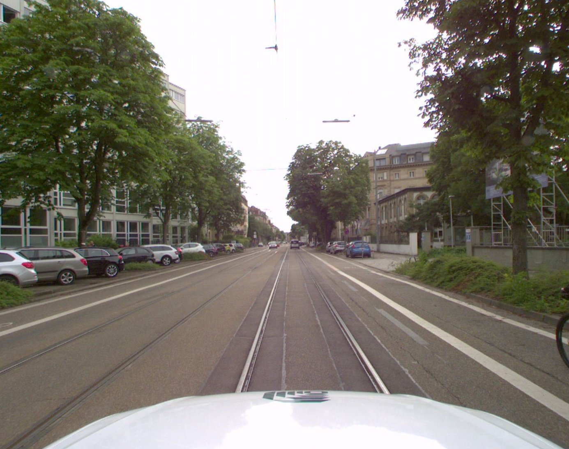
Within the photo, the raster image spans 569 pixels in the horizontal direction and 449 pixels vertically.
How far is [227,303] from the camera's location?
973 cm

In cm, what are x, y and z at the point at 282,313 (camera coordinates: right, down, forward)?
(-2, 183, 821)

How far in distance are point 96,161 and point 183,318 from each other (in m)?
14.7

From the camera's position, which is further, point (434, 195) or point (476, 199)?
point (434, 195)

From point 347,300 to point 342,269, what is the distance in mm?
10951

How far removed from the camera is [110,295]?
39.6 feet

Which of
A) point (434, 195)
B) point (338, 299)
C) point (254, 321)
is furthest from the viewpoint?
point (434, 195)

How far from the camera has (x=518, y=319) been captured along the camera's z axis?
7535 millimetres

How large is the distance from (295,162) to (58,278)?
4447 cm

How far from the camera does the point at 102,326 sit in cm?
739

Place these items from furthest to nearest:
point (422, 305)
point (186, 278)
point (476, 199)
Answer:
point (476, 199)
point (186, 278)
point (422, 305)

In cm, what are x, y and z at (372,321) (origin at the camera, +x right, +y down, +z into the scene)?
(165, 178, 732)

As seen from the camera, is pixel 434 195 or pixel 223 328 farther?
pixel 434 195

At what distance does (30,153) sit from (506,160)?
20475 mm

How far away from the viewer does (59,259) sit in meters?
15.5

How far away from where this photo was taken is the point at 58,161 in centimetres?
1746

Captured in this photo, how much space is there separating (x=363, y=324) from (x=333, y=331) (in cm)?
74

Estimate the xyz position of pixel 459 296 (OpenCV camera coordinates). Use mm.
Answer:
(4824, 1952, 10778)

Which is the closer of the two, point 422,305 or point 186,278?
point 422,305

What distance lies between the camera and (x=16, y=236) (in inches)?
1062

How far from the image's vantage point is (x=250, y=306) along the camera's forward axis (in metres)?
9.09

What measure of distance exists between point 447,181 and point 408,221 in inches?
261

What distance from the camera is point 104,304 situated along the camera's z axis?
10244 mm
